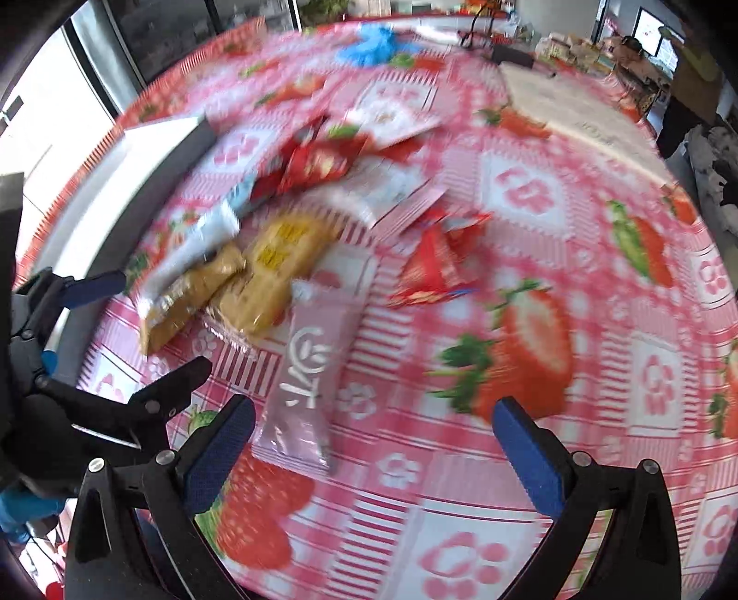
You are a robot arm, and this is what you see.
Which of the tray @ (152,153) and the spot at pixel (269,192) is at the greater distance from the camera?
tray @ (152,153)

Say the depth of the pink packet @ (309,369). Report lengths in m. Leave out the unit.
0.125

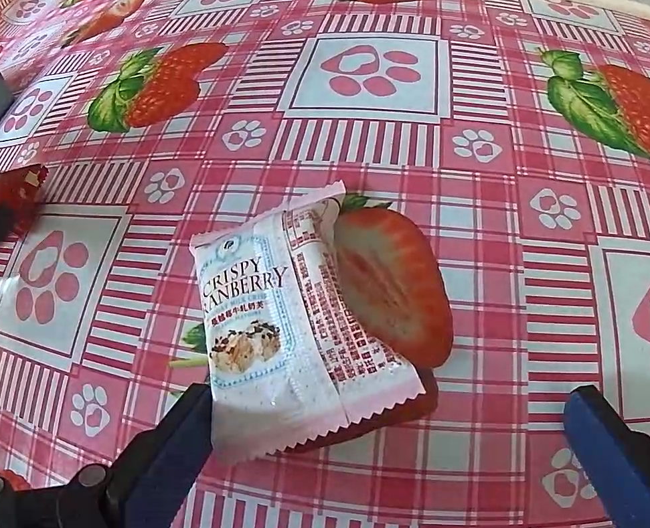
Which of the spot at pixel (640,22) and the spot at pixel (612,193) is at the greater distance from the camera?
spot at pixel (640,22)

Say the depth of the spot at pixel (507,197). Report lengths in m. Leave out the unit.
0.138

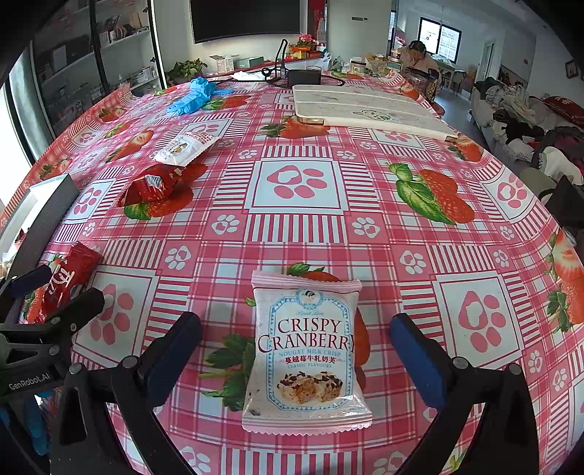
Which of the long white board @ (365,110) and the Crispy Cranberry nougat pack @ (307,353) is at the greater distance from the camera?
long white board

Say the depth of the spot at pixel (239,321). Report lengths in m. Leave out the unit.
0.113

